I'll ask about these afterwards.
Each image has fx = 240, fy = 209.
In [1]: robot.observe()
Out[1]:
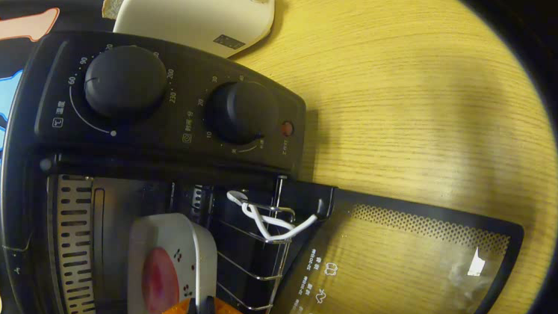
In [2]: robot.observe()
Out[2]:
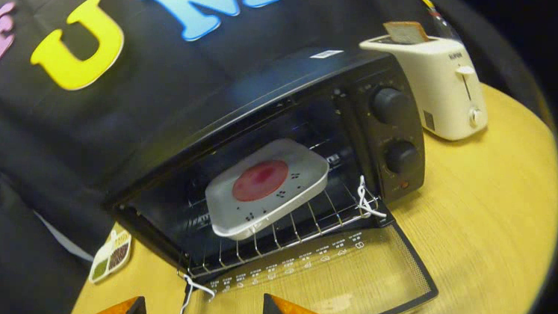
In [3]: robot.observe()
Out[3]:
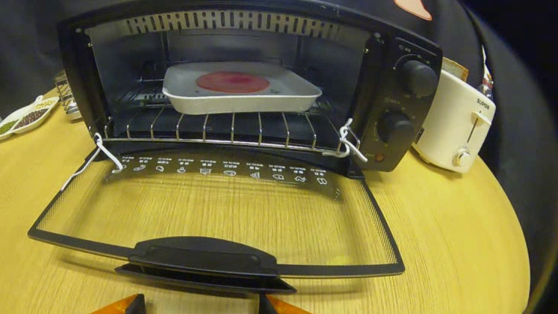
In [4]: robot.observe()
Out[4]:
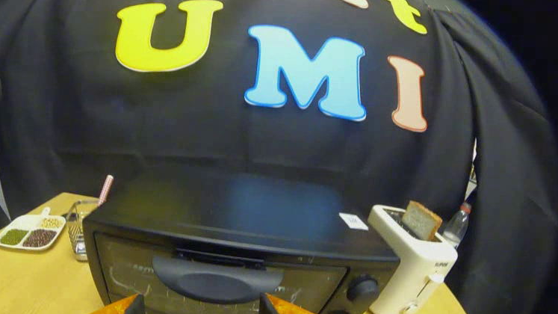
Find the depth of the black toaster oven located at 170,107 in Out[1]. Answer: 4.0 inches
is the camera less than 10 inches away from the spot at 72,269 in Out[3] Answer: yes
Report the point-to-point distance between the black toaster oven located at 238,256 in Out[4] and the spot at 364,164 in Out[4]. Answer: 26.6 inches
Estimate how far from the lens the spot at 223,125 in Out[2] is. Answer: 7.6 inches
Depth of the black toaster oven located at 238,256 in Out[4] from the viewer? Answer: 6.6 inches
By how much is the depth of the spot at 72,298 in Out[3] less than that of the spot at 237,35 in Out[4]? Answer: 20.5 inches
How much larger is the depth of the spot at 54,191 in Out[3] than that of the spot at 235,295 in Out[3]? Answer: 1.4 inches
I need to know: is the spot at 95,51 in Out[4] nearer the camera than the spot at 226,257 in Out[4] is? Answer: no
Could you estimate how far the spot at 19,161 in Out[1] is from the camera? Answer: 2.1 inches
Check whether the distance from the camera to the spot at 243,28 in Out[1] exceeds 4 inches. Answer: yes
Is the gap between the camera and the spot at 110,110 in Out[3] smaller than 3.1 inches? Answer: no
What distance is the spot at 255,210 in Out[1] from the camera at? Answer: 4.7 inches
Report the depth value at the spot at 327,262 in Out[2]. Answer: 9.1 inches
